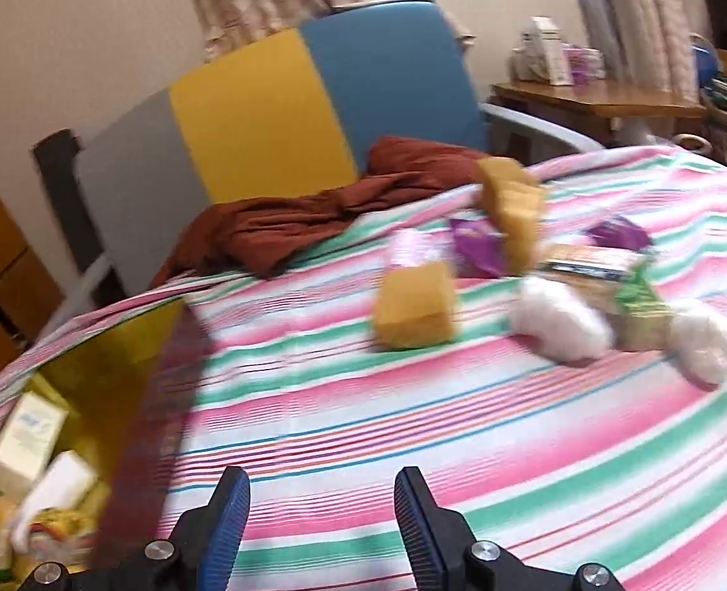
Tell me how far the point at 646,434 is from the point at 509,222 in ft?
0.623

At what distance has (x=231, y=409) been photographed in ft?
0.856

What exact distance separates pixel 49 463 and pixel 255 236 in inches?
13.25

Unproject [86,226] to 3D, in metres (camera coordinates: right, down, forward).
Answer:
(-0.864, -0.266, 1.009)

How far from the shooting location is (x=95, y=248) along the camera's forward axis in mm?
1036

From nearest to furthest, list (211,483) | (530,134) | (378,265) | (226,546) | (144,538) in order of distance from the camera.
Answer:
(226,546)
(144,538)
(211,483)
(378,265)
(530,134)

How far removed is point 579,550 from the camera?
12.7cm

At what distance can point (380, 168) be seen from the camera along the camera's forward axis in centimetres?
68.4

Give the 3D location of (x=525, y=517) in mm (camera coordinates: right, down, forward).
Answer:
(80, 99, 150)

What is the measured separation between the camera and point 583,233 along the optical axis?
34.4 cm

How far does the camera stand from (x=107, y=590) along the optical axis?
5.0 cm

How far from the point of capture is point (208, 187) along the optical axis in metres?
0.940

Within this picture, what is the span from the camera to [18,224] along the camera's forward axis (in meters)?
1.098

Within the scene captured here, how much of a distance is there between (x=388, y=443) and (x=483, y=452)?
0.180 ft

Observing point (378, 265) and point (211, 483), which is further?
point (378, 265)

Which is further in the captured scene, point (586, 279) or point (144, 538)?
point (586, 279)

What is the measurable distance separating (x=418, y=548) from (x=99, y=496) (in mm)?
282

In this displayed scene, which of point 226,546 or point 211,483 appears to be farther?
point 211,483

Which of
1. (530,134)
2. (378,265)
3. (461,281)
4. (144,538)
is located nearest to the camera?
(144,538)

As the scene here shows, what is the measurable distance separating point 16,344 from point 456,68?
5.274ft

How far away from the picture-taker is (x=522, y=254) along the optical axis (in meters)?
0.304

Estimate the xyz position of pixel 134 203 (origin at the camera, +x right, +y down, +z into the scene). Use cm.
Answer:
(-62.3, -28.8, 94.0)

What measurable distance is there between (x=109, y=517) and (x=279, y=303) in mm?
250
